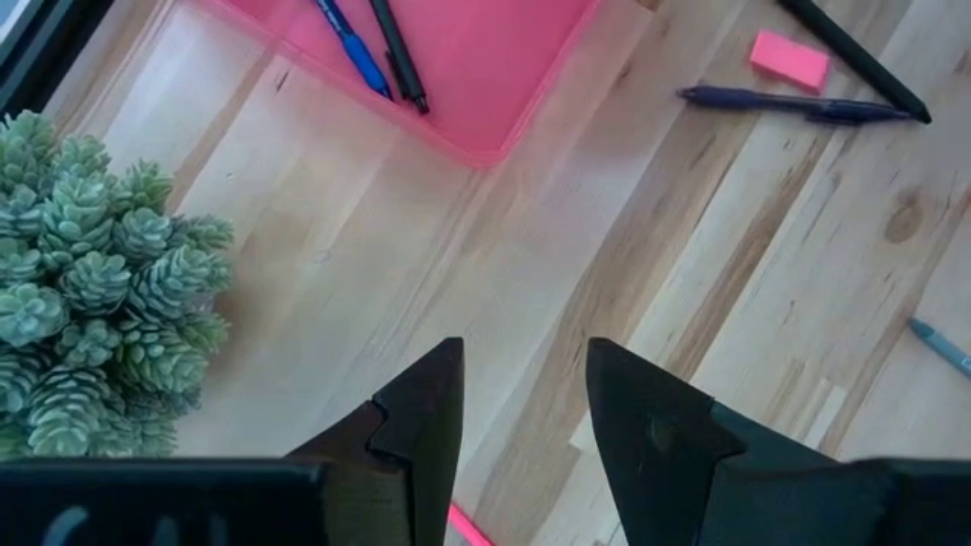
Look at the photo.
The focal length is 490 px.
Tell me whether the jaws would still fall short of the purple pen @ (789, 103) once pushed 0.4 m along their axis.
nope
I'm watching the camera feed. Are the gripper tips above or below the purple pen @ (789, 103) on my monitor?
below
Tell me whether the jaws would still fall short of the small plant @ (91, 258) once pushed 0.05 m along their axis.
yep
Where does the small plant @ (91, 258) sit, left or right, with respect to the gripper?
left
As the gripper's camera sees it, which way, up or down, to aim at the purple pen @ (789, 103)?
up
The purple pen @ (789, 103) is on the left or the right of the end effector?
right
